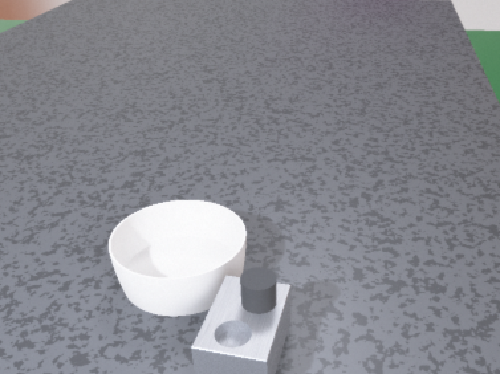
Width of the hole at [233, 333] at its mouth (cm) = 2.6
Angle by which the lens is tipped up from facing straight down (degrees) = 60
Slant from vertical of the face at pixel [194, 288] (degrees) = 4
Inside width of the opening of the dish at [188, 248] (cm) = 11.4
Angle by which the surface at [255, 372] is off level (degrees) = 90
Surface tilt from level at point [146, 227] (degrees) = 84
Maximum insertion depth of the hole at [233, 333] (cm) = 1.0
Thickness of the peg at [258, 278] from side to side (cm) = 2.6
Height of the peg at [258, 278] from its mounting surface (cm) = 2.2
